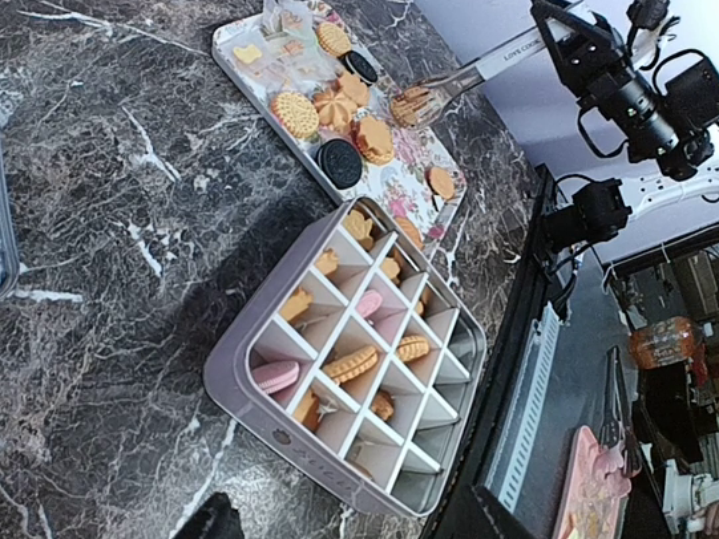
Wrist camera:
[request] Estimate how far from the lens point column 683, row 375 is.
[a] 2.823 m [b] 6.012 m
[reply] [a]
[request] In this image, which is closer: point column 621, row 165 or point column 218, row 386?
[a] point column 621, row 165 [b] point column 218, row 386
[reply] [b]
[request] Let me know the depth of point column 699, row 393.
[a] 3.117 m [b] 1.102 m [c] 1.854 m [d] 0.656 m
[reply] [a]
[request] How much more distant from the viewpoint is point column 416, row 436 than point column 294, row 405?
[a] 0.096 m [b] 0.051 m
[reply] [a]
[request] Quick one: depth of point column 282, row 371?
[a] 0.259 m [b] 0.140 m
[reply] [a]
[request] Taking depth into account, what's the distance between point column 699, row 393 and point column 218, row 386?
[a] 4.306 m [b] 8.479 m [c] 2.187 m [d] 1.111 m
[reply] [a]
